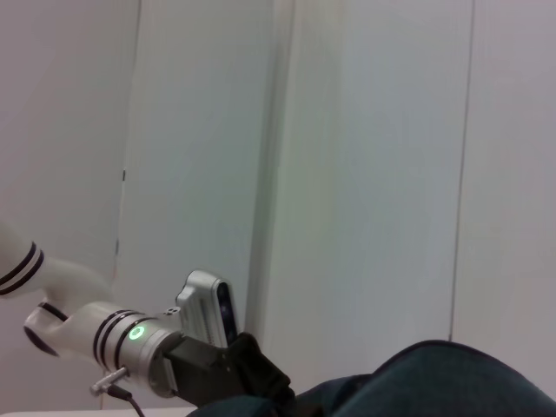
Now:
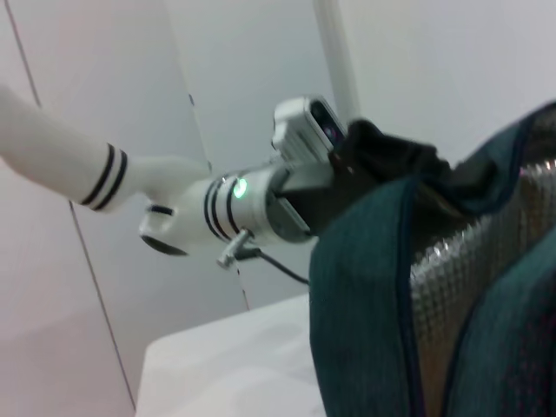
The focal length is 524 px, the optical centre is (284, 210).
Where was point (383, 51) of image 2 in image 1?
[301, 200]
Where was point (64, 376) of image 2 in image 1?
out of view
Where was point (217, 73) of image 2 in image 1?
[153, 162]
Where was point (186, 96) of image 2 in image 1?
[119, 171]
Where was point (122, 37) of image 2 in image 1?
[76, 101]
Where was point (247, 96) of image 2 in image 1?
[173, 192]
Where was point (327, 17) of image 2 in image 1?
[265, 152]
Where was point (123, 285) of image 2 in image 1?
out of view
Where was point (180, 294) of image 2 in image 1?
[34, 358]
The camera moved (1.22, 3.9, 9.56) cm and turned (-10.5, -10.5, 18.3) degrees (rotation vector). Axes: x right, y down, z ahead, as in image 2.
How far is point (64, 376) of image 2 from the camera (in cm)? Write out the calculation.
Match in image 1: out of view, so can't triangulate
Estimated depth ≈ 155.8 cm
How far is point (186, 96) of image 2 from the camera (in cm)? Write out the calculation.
Match in image 1: (119, 171)
Lens distortion: small
Corrected for the turn = (119, 171) rotated by (10.5, 10.5, -18.3) degrees = (197, 116)
Shift in y = 116 - 96 = 20 px
Pixels from centre = 116 - 210 = -94 px
Depth = (focal length * move down - pixels from centre * move ahead) / shift = (524 * 3.9 - (-94) * 9.56) / 20 = (2043.6 - (-898.64)) / 20 = 2942.24 / 20 = 147.1 cm
